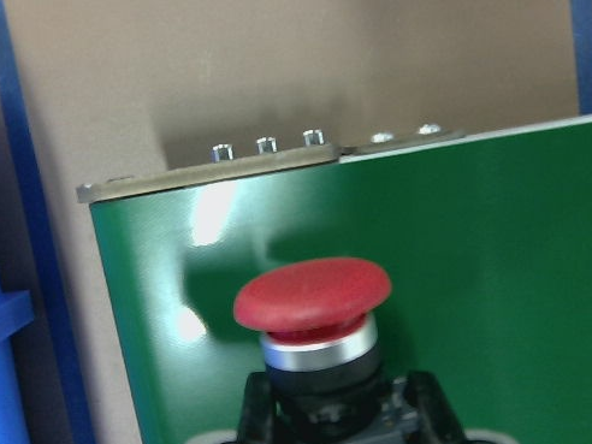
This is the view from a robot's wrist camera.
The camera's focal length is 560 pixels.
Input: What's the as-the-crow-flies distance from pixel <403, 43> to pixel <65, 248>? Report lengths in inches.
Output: ~6.6 inches
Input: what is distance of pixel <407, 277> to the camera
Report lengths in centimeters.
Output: The camera is 17.4 centimeters from pixel <407, 277>.
